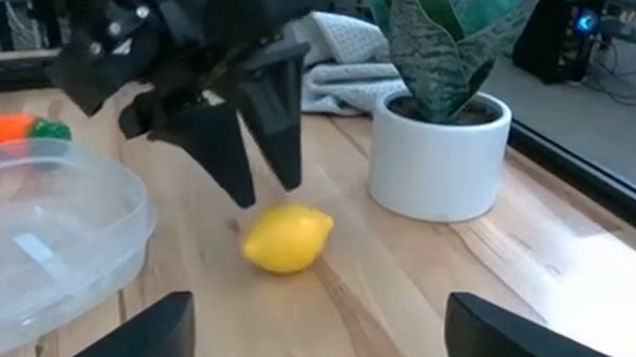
The fingertips would draw level with the lemon after a forward move of 217 millimeters.
The off-center distance of the lemon from the gripper centerline is 9 millimeters left.
